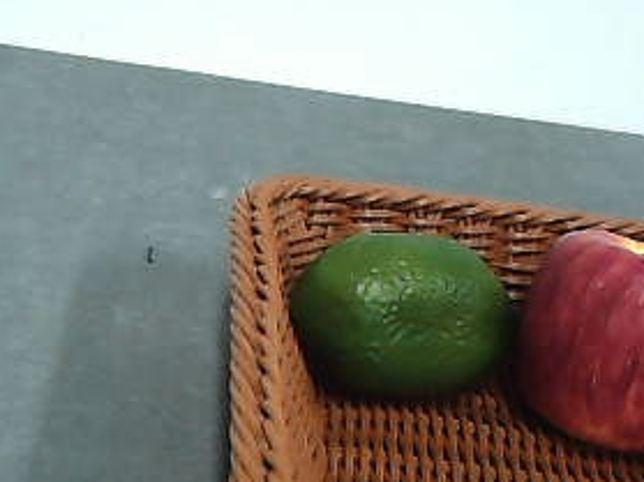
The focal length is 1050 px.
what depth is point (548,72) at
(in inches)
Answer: Approximately 29.7 in.
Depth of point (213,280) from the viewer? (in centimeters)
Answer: Approximately 46.0 cm.
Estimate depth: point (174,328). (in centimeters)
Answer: Approximately 41.5 cm.
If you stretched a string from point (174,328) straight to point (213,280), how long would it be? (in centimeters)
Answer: Approximately 4.9 cm.
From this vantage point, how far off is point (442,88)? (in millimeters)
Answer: Approximately 754 mm.
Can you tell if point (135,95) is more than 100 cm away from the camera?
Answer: Nope.
